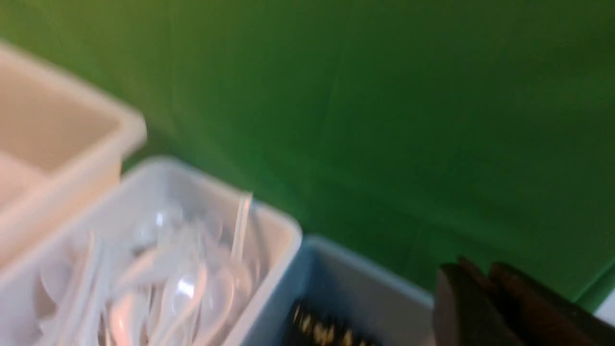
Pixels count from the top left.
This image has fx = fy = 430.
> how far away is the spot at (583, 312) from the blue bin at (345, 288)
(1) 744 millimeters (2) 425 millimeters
(2)
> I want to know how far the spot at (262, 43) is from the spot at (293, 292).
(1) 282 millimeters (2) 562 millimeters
(1)
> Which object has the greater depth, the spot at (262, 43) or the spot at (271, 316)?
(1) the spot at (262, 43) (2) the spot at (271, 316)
(2)
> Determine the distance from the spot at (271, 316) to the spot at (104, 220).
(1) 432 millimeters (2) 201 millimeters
(2)
